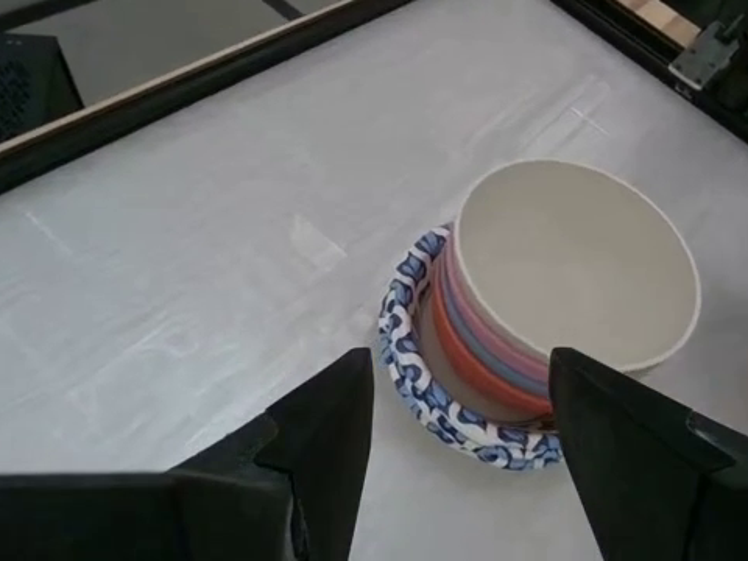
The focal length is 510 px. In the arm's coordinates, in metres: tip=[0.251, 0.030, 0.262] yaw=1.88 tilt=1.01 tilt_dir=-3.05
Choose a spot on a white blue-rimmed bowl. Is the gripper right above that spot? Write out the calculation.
White blue-rimmed bowl: pixel (519, 449)
Going straight down, the gripper lands at: (301, 549)
Error right in the image ≈ 0.089 m
Error up in the image ≈ 0.033 m
Image right, in the arm's axes = (cos(yaw), sin(yaw)) = (cos(1.88), sin(1.88)) = (-0.304, 0.953)
Image up, in the arm's axes = (-sin(yaw), cos(yaw)) = (-0.953, -0.304)
Move = error right × image right + error up × image up = 0.089 × (-0.304, 0.953) + 0.033 × (-0.953, -0.304) = (-0.059, 0.075) m
Target = tip + move = (0.251, 0.030) + (-0.059, 0.075) = (0.192, 0.105) m
Distance to move = √((-0.059)² + 0.075²) = 0.095 m
Lined up (within 0.02 m)? 0.095 ≥ 0.02, so no
